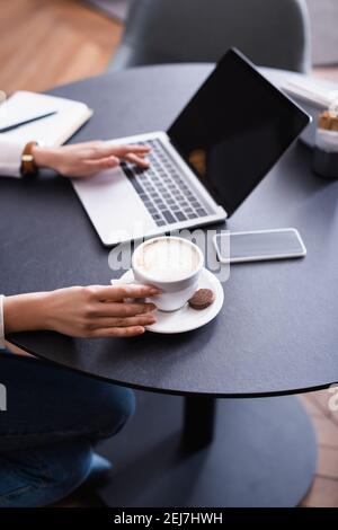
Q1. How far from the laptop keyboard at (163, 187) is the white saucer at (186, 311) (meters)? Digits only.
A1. 0.26

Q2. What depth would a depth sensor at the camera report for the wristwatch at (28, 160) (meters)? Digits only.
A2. 1.33

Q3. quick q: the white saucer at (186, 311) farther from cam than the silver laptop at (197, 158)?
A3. No.

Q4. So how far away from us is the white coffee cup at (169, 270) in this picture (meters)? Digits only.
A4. 1.09

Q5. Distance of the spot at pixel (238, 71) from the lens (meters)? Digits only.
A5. 1.32

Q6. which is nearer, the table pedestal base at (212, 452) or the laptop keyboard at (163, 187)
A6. laptop keyboard

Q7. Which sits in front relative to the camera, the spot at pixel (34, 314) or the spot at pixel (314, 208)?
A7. spot at pixel (34, 314)

